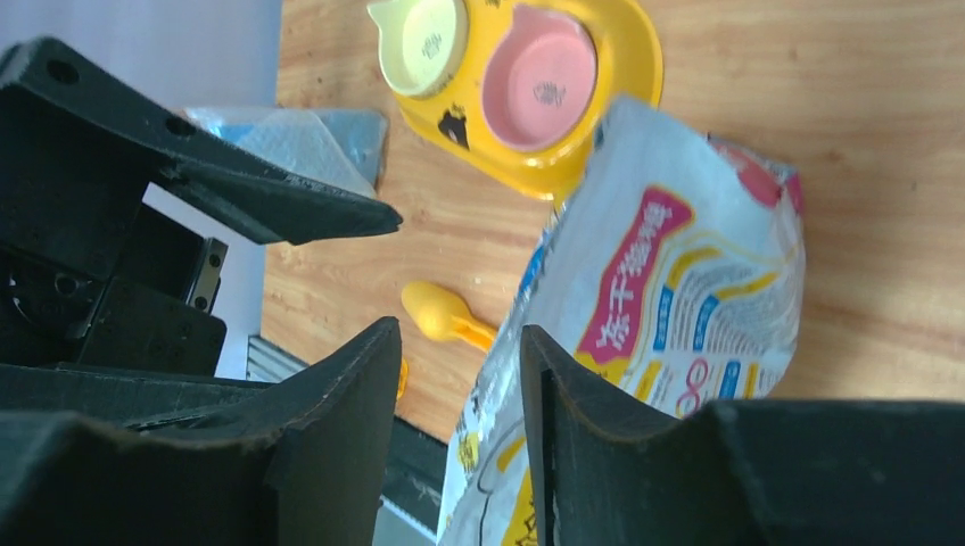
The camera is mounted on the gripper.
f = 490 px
What lateral offset do the fingertips have to make up to be aligned with the pink bowl seen at column 541, row 71 in centimetres? Leave out the unit. Count right as positive.
Answer:
6.8
Distance from the jaw tips to the pink bowl seen at column 541, row 71 along the approach axis in centimetres? Leave out the unit.
Answer:
38.7
